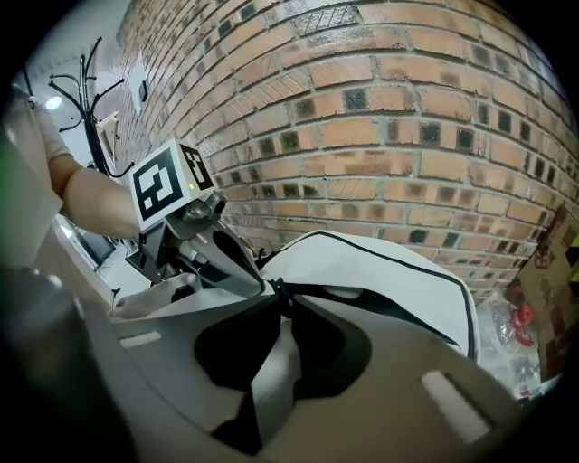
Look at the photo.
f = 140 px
Q1. Any idea how far point (x=178, y=212) is from point (x=251, y=131) in mm?
A1. 295 mm.

Q2. Any idea how far point (x=287, y=118) is from point (x=298, y=187) in mm?
A2. 167 mm.

Q3. Any idea how far point (x=388, y=198) is from point (x=167, y=267) in mm?
A3. 405 mm.

Q4. Point (x=287, y=118) — depth in mm?
A4. 245 mm.

Q5. how far away is point (x=388, y=198) from the camera in this shot
(in mm)
A5. 260 mm.

